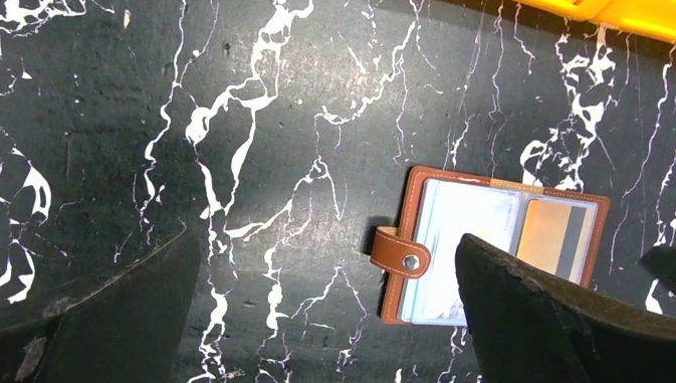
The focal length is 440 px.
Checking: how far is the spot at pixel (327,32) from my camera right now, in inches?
It's roughly 9.7 in from the lens.

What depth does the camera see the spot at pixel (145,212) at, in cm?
The camera is 23.7 cm from the spot at pixel (145,212).

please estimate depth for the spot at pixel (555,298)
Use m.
I'd say 0.089 m.

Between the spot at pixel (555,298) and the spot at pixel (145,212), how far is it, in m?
Approximately 0.212 m.

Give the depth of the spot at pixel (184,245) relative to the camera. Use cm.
Depth: 13.6 cm.

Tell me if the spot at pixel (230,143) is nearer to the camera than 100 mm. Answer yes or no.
no

